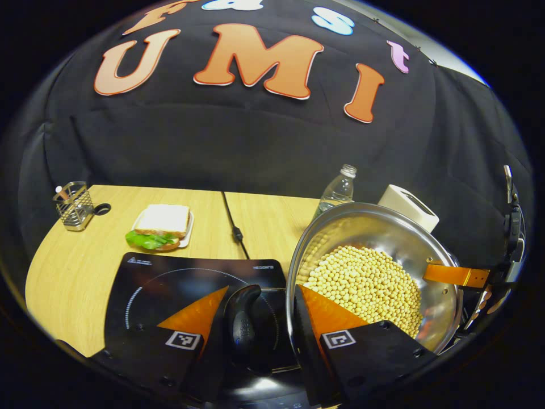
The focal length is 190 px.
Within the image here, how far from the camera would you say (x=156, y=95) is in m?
0.355

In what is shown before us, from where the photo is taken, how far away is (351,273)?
0.200 meters

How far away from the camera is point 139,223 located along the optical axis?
0.933 feet

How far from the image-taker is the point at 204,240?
1.141 ft

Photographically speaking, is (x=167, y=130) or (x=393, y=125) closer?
(x=167, y=130)

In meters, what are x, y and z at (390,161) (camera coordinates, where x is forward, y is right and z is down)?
(0.697, 0.555, -0.228)

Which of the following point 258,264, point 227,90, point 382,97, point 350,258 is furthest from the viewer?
point 382,97

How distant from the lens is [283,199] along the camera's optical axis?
593 millimetres

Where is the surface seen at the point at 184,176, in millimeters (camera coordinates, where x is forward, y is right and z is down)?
(543, -290, -104)

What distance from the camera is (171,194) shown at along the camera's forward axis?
473mm

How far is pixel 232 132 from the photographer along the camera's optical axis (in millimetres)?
496

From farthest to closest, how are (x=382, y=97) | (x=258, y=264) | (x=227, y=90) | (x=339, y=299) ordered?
(x=382, y=97)
(x=227, y=90)
(x=258, y=264)
(x=339, y=299)

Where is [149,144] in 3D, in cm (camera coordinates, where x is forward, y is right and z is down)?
(44.6, -38.2, -21.9)

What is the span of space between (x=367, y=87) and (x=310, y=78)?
242 mm

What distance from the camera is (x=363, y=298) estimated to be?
0.170m

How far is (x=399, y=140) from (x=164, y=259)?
95.7 cm

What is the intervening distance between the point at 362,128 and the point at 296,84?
314 millimetres

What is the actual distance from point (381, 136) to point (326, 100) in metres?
0.311

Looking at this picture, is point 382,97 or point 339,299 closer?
point 339,299

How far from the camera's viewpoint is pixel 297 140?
550mm

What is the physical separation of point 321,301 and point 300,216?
0.416 metres

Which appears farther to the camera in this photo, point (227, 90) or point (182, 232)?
point (227, 90)

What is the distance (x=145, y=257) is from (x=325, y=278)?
26.0 centimetres
